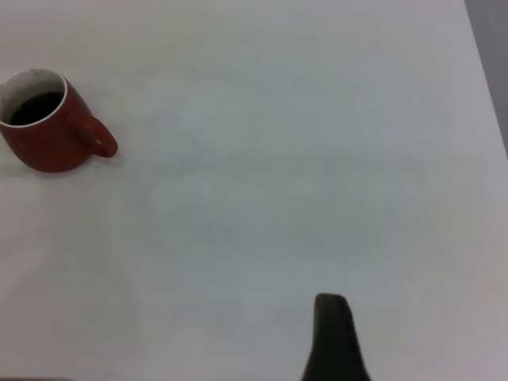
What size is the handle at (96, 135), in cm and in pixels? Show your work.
Physical span ≈ 5.6 cm
Edges: (82, 116), (111, 155)
Apparent span = √((111 - 82)² + (155 - 116)²) = 49 px
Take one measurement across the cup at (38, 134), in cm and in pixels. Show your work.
Physical span ≈ 9.7 cm
Edges: (15, 154), (81, 100)
Apparent span = √((81 - 15)² + (154 - 100)²) = 85 px
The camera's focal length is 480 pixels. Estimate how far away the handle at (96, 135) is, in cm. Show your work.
Depth = focal length · physical span / apparent span = 480 · 5.6 / 49 = 54.9 cm
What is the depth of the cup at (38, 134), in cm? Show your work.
Depth = focal length · physical span / apparent span = 480 · 9.7 / 85 = 54.8 cm
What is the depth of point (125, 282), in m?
0.501
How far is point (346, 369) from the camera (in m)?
0.094
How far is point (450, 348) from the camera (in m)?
0.462
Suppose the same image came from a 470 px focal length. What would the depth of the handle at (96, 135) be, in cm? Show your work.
Depth = focal length · physical span / apparent span = 470 · 5.6 / 49 = 53.7 cm
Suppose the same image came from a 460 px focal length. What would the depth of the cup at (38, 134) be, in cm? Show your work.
Depth = focal length · physical span / apparent span = 460 · 9.7 / 85 = 52.5 cm
